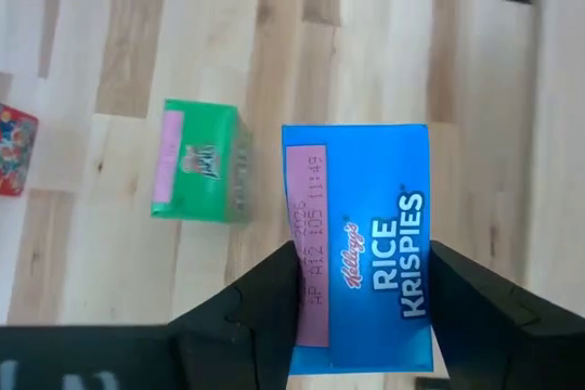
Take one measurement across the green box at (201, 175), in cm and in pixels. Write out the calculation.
Physical size ≈ 6.9 cm
Edge pixels: (199, 219), (207, 103)
Size in pixels = √((207 - 199)² + (219 - 103)²) = 116 px
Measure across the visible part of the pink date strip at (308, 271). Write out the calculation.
Physical size ≈ 5.5 cm
Edge pixels: (305, 146), (311, 346)
Size in pixels = √((311 - 305)² + (346 - 146)²) = 200 px
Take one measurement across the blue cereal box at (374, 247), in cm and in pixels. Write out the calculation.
Physical size ≈ 3.6 cm
Edge pixels: (297, 249), (429, 247)
Size in pixels = √((429 - 297)² + (249 - 247)²) = 132 px
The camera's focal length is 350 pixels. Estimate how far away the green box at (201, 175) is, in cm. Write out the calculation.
Depth = focal length · physical size / size in pixels = 350 · 6.9 / 116 = 20.8 cm
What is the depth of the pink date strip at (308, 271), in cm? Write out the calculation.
Depth = focal length · physical size / size in pixels = 350 · 5.5 / 200 = 9.6 cm
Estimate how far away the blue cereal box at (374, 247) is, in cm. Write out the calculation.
Depth = focal length · physical size / size in pixels = 350 · 3.6 / 132 = 9.5 cm
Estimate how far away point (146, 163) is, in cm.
31.8
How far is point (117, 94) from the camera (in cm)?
31.9
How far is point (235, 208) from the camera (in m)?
0.246
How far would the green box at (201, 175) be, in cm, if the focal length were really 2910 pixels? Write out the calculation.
Depth = focal length · physical size / size in pixels = 2910 · 6.9 / 116 = 173.1 cm
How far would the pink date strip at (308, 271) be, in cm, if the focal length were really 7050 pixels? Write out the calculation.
Depth = focal length · physical size / size in pixels = 7050 · 5.5 / 200 = 193.9 cm
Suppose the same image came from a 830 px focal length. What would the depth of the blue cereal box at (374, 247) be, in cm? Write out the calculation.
Depth = focal length · physical size / size in pixels = 830 · 3.6 / 132 = 22.6 cm
